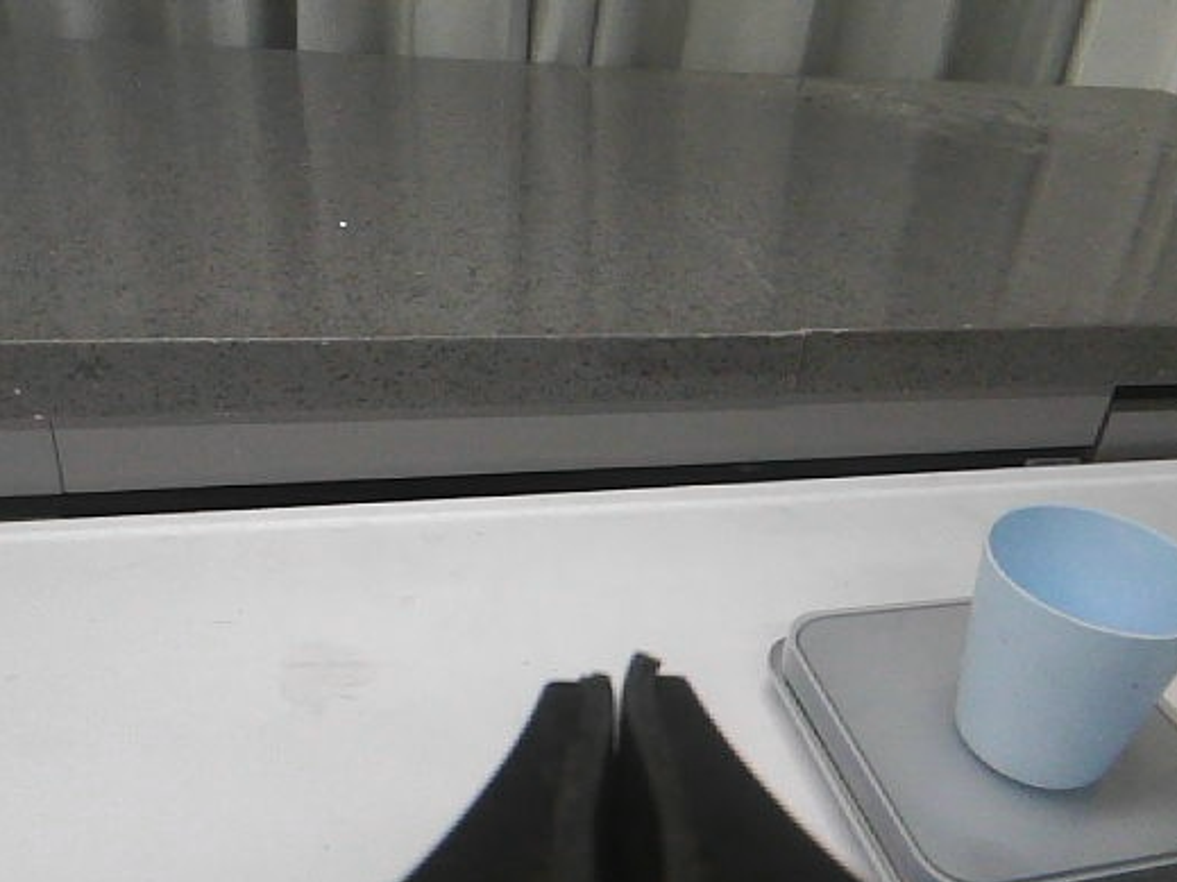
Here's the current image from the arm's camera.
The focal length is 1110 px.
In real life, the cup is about 9.9 centimetres long.
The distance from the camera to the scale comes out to 42.6 centimetres.
